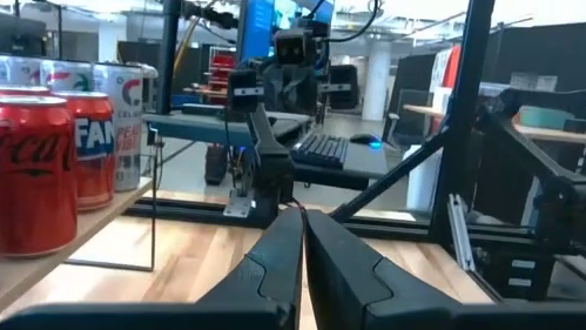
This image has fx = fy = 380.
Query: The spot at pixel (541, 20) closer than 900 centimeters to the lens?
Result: yep
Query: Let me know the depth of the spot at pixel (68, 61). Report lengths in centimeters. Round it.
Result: Looks like 43 centimeters.
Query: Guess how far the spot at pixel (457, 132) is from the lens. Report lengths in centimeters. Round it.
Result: Close to 75 centimeters.
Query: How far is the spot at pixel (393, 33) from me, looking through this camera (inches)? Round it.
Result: It's 172 inches away.
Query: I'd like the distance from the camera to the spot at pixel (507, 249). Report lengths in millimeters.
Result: The depth is 800 millimeters.
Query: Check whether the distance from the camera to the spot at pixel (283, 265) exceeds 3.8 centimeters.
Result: yep
